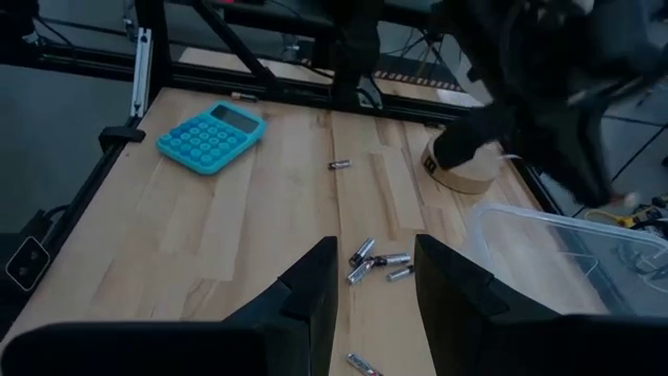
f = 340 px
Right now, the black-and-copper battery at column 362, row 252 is 35.5 centimetres from the gripper tips.
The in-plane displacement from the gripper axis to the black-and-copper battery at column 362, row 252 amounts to 2.2 centimetres right and 18.3 centimetres down.
